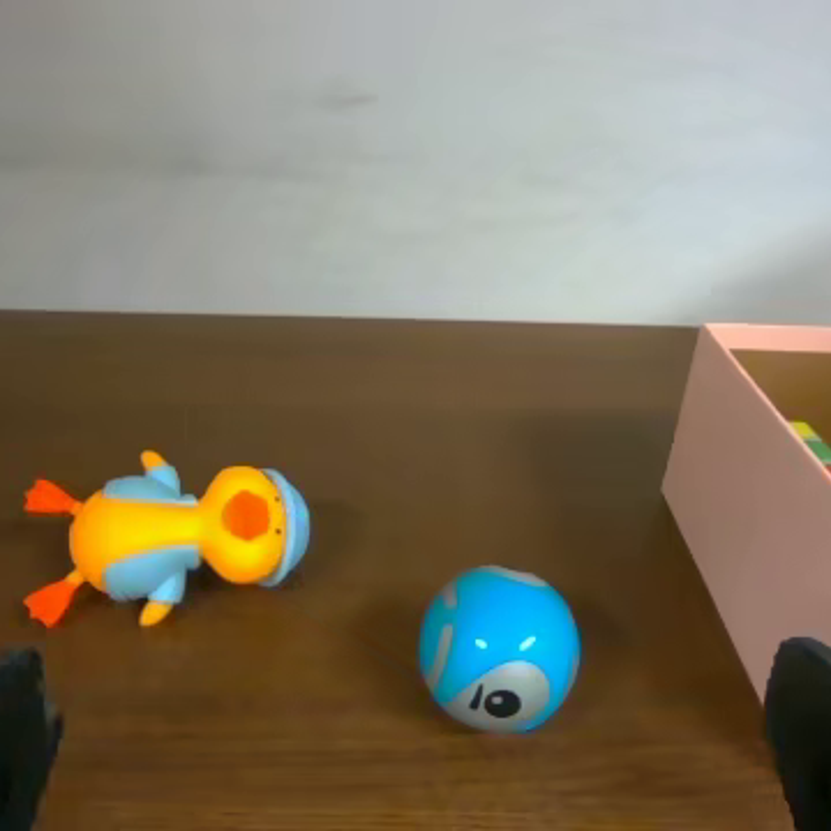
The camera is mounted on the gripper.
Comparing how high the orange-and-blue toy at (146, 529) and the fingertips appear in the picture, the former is higher.
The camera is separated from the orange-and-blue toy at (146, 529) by 12.3 inches.
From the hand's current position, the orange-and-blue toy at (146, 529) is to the left.
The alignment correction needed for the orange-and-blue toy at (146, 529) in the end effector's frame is 4.5 inches to the left and 4.2 inches down.
